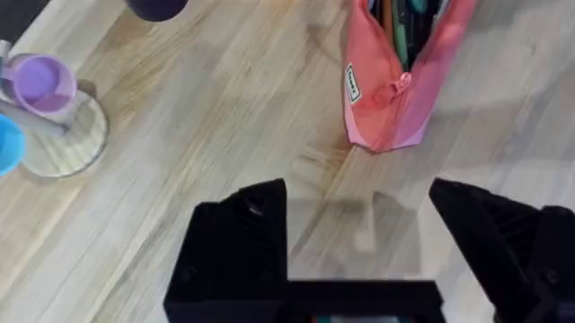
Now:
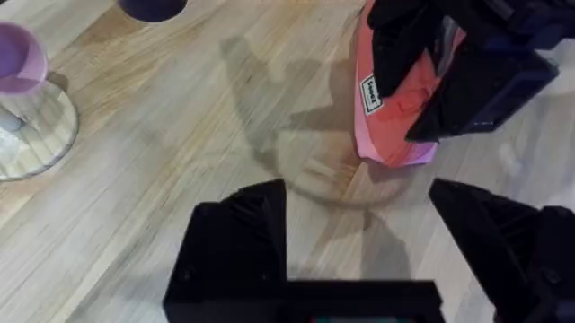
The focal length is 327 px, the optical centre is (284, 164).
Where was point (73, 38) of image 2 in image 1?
[95, 45]
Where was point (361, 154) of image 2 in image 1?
[351, 140]
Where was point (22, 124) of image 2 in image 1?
[65, 130]
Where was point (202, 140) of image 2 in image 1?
[209, 133]
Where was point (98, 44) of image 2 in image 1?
[116, 49]
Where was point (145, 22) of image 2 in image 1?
[154, 23]
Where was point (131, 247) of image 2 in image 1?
[158, 226]
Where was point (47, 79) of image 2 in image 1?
[78, 89]
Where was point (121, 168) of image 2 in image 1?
[145, 162]
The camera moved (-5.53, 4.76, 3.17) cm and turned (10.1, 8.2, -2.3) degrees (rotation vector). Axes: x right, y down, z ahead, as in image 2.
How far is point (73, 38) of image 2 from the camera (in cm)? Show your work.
In image 1: (95, 45)
Lens distortion: small
With the camera's turn undone = (95, 45) rotated by (-10.1, -8.2, 2.3) degrees = (43, 90)
Disparity in y = 90 - 38 = 52 px
Pixels from centre = 90 - 164 = -74 px
Depth = (focal length * move down - pixels from centre * move ahead) / disparity = (327 * 4.76 - (-74) * 3.17) / 52 = (1556.52 - (-234.58)) / 52 = 1791.1 / 52 = 34.4 cm
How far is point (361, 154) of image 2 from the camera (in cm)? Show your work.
In image 1: (351, 140)
Lens distortion: small
With the camera's turn undone = (351, 140) rotated by (-10.1, -8.2, 2.3) degrees = (303, 200)
Disparity in x = 303 - 361 = -58 px
Pixels from centre = 303 - 284 = 19 px
Depth = (focal length * move right - pixels from centre * move ahead) / disparity = (327 * (-5.53) - 19 * 3.17) / (-58) = (-1808.31 - 60.23) / (-58) = -1868.54 / (-58) = 32.2 cm
